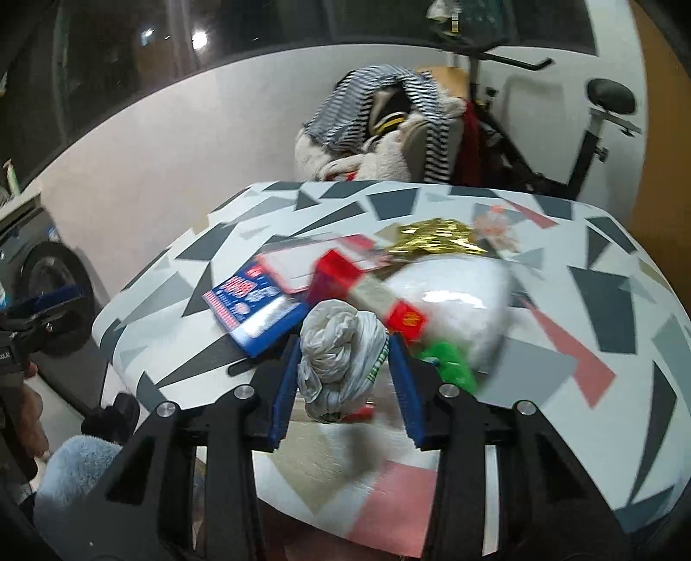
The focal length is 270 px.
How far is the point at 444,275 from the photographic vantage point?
19.6cm

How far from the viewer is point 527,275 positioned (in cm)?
25.8

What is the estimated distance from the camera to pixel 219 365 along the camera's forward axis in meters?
0.23

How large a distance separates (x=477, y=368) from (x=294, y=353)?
0.13 m

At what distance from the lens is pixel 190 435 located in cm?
6.0

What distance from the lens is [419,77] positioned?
0.68 meters

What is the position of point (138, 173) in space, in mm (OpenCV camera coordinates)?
(-882, -442, 816)

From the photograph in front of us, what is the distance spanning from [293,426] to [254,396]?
13.0 cm

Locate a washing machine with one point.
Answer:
[43, 268]

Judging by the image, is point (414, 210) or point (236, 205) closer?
point (414, 210)

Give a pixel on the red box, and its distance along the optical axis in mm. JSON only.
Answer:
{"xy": [346, 268], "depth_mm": 187}

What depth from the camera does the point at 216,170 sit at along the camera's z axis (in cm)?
97.9

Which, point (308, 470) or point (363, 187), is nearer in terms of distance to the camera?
point (308, 470)

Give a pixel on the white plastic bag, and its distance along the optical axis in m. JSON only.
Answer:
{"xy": [341, 345], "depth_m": 0.110}

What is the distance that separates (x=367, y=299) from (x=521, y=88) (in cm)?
135.1

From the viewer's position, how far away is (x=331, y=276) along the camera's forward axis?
0.18 m

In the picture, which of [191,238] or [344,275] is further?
[191,238]

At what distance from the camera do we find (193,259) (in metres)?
0.42

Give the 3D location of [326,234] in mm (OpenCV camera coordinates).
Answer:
(-29, -66, 407)

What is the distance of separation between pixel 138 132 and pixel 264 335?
3.756 feet
